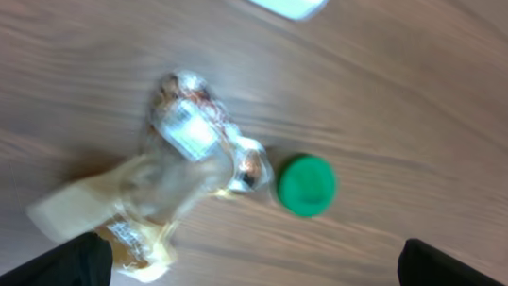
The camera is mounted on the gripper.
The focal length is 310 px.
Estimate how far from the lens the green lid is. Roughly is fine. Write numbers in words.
twelve inches
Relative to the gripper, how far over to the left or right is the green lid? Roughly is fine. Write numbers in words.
two inches to the right
